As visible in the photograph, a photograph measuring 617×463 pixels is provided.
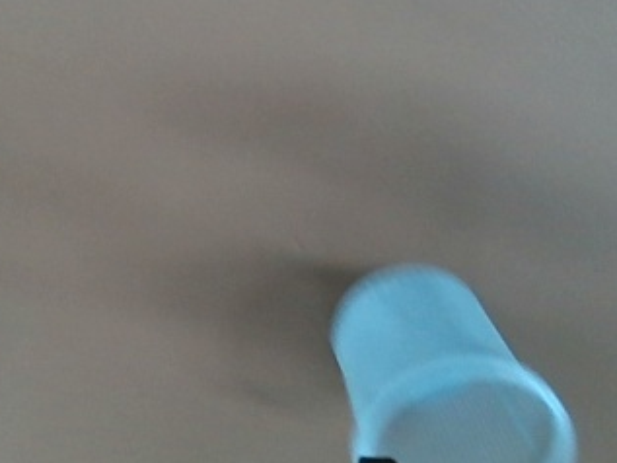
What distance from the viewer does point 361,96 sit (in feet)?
1.207

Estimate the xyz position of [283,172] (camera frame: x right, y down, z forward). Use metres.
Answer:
(-0.013, -0.030, 0.378)

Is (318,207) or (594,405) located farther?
(594,405)

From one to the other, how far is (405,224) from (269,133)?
0.281 feet

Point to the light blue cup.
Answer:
(452, 405)

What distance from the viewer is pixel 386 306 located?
0.384 m

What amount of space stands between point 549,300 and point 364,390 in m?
0.133

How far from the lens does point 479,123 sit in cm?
38.0

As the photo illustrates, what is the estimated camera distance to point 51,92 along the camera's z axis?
1.144 ft

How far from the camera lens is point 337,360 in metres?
0.424

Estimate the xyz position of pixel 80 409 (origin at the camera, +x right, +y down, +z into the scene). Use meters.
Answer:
(-0.130, 0.102, 0.420)

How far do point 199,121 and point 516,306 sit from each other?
0.643 ft

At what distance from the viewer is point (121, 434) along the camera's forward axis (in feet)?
1.407

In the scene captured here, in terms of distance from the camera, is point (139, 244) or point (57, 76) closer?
point (57, 76)

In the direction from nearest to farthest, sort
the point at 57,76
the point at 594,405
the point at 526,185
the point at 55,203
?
the point at 57,76 < the point at 55,203 < the point at 526,185 < the point at 594,405

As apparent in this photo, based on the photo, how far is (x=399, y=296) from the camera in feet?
1.271

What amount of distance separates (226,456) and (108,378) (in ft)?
0.278

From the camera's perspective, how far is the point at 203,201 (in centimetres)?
37.9
